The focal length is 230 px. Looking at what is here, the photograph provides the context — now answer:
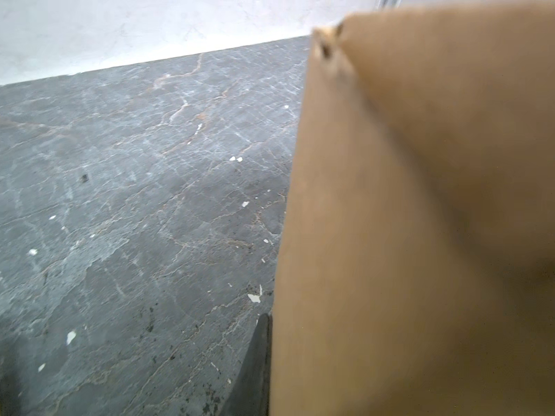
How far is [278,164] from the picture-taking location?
239 mm

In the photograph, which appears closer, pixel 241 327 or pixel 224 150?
pixel 241 327

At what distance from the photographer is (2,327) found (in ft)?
0.48

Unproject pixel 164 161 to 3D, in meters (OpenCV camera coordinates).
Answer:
(-0.108, -0.043, 0.225)

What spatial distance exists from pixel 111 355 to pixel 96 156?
0.542ft

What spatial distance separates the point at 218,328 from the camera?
156 millimetres

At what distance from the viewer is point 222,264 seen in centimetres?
17.8

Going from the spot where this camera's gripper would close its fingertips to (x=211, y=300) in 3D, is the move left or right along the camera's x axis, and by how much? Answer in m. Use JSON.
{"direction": "left", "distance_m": 0.046}

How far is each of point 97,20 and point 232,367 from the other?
1.298 feet

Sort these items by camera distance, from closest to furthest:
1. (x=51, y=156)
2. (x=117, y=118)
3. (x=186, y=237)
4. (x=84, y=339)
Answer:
1. (x=84, y=339)
2. (x=186, y=237)
3. (x=51, y=156)
4. (x=117, y=118)

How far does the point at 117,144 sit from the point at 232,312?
0.628 feet

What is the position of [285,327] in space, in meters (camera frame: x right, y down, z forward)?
(0.003, 0.034, 0.074)

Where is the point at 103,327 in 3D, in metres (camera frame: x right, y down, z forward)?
(-0.108, 0.069, 0.150)

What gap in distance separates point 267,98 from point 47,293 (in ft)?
0.89

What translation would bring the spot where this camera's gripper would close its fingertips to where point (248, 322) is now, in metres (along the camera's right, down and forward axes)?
(-0.019, 0.025, 0.063)

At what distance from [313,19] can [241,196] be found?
42.4 cm

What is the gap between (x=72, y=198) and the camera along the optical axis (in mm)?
194

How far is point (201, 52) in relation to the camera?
35.6 centimetres

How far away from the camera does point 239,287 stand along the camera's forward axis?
170mm

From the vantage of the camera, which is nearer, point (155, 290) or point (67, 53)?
point (155, 290)

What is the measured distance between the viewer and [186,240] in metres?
0.19

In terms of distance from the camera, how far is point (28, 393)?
131 mm

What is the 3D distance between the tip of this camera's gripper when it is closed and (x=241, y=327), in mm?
71

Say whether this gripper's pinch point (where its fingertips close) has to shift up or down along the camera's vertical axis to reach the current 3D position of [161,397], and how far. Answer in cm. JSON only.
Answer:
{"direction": "down", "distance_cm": 5.2}

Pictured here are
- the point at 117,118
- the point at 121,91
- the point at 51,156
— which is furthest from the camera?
the point at 121,91

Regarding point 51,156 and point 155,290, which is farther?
point 51,156

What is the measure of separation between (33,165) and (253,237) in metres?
0.20
